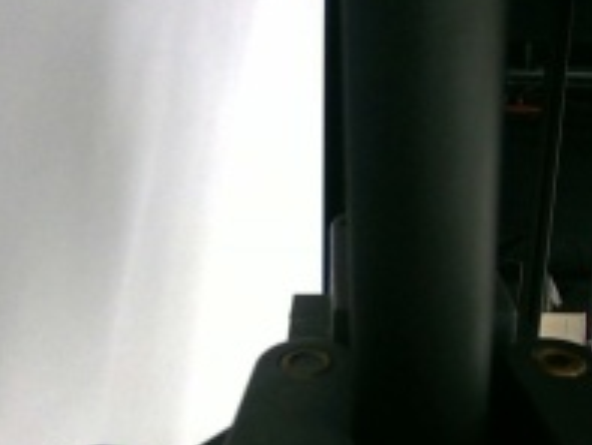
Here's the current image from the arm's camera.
Operator: I want to know how far the point at x=181, y=287 is from the point at x=590, y=227. Report lengths in centimetres.
Robot: 173.4
Operator: Compute the depth of the point at x=181, y=287 in camera coordinates. Report lengths in centimetres.
Robot: 21.8
Operator: Looking at this photo, what's the depth of the point at x=274, y=79? Report lengths in centimetres.
Robot: 27.1
Operator: How far away from the viewer does the point at x=130, y=73 sit? Report lengths in centimetres.
Robot: 18.4
Operator: Estimate how far the point at x=130, y=73 lies from the point at x=25, y=49 in the physical scene. Report lengths in centimetres.
Robot: 3.7
Operator: The point at x=377, y=431 — depth? Report lengths in centimetres.
Robot: 6.4
Operator: Is the point at x=590, y=227 more than 80 cm from where the picture was taken? (yes/no)
Robot: Yes.
Operator: Tell me the distance between the point at x=274, y=79 and the point at x=377, y=431. Report lengths in centimetres.
Robot: 22.2
